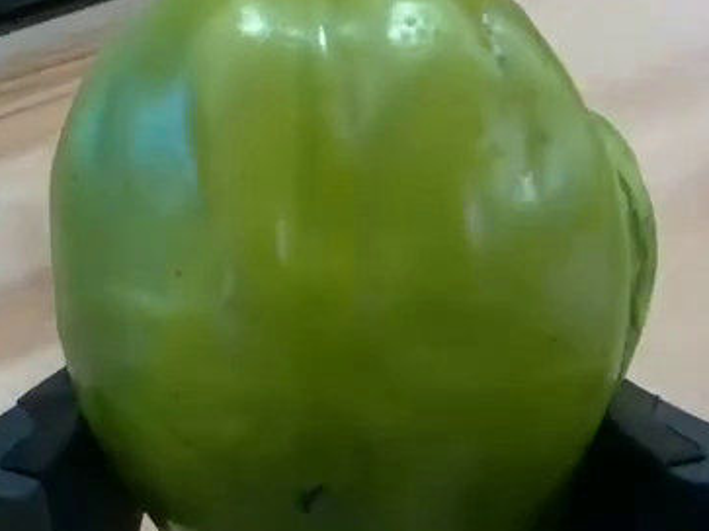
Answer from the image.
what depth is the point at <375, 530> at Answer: Roughly 7.0 centimeters from the viewpoint.
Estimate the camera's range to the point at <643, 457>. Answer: Approximately 6.7 centimeters.
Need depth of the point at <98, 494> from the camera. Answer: The depth is 6.5 centimeters.
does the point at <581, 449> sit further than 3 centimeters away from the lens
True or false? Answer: true
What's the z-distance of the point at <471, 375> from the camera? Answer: About 6.4 centimeters from the camera.
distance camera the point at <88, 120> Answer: Its depth is about 6.7 centimeters.
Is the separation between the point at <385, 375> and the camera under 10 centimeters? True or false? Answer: true
